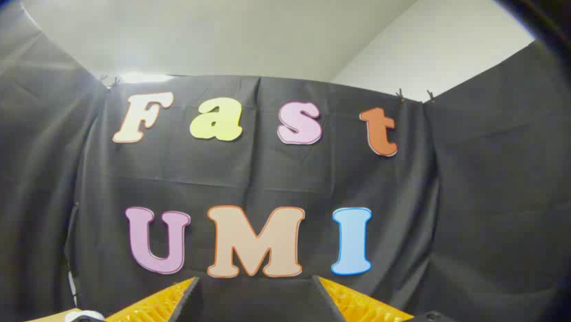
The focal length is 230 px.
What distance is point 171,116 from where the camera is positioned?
39.49 inches

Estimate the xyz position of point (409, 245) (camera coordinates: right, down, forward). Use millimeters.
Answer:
(564, 400, 833)

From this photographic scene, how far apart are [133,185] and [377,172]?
1.101m

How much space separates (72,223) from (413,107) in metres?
1.930

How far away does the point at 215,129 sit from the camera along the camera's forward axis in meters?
0.984

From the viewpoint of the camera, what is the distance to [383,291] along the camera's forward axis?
730 millimetres

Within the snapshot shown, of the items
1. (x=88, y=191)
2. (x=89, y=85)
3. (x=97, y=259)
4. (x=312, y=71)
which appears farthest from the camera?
(x=312, y=71)

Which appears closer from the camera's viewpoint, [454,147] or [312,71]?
[454,147]

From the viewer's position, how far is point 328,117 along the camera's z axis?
43.43 inches

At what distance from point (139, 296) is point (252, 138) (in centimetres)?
93.8

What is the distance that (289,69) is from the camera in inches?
102.55

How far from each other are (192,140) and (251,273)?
27.00 inches

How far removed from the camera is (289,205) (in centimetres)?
87.4

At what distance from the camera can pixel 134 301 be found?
0.610 meters

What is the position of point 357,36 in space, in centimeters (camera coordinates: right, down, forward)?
(78.7, -155.1, 199.6)

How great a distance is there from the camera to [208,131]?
97.5 centimetres

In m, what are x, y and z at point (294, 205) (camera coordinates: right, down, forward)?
(0.036, 0.198, 0.877)

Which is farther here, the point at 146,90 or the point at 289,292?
the point at 146,90

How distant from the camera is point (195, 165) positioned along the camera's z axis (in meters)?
0.900

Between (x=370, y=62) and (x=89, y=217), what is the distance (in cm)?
253.3

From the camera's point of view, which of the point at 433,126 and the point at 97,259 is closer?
the point at 97,259

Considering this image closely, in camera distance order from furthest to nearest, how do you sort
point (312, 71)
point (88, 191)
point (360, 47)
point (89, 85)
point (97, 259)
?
1. point (312, 71)
2. point (360, 47)
3. point (89, 85)
4. point (88, 191)
5. point (97, 259)

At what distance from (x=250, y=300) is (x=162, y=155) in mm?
796
